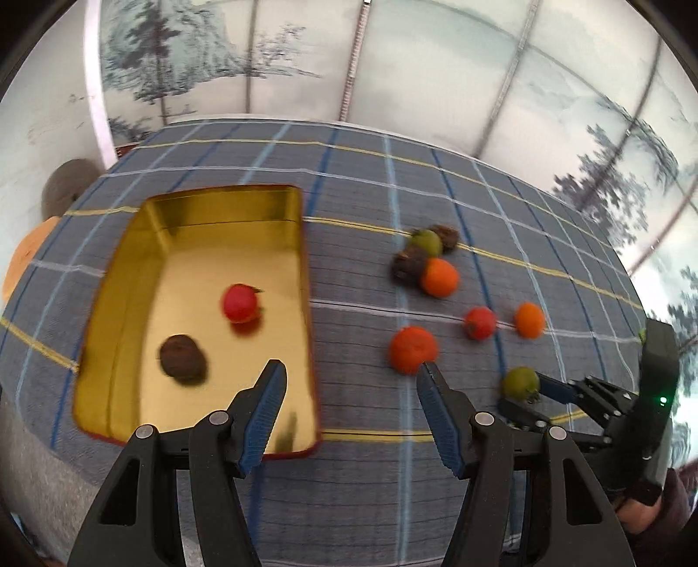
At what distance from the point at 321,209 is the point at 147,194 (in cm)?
26.5

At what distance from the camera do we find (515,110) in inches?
24.13

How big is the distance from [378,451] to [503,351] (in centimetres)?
16.0

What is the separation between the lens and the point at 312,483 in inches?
5.80

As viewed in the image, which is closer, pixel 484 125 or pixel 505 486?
pixel 505 486

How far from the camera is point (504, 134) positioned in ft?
2.296

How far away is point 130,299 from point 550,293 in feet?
1.659

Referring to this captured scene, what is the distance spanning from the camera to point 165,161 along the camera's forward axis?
0.341 meters

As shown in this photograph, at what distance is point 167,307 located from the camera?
202mm

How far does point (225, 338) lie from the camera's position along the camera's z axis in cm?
19.9

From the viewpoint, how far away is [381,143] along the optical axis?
463 millimetres

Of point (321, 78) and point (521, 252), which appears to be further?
point (321, 78)

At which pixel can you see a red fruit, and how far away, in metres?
(240, 303), 0.191 metres

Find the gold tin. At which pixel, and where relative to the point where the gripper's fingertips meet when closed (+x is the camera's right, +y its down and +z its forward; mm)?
[131,271], offset (-213, -59, 66)

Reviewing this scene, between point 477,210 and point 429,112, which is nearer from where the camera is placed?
point 477,210

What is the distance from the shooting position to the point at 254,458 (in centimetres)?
6.5

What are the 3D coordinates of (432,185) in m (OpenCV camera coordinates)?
(0.134, -0.179, 0.395)

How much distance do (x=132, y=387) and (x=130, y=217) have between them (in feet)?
0.777

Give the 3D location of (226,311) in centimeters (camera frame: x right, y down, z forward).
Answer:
(-9.5, 1.2, 19.0)
